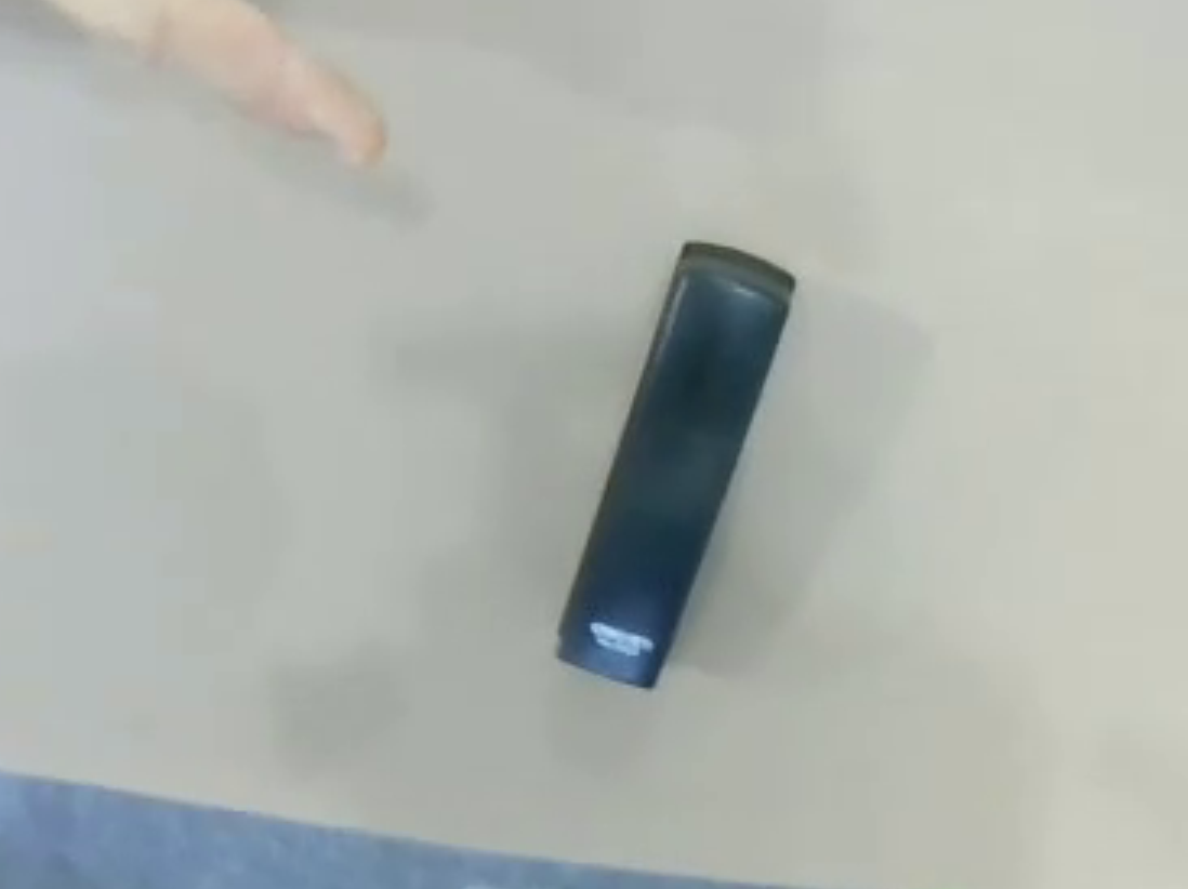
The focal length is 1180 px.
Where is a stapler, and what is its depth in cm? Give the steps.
Pixel: (673, 462)
Opposite edges: (618, 446), (729, 483)
Span in pixels = √((729 - 618)² + (483 - 446)²) = 117 px
True span ≈ 2.9 cm
Depth = focal length × true span / span in pixels = 1180 × 2.9 / 117 = 29.2 cm
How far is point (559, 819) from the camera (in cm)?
36.8
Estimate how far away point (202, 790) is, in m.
0.387
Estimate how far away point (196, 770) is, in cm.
38.6
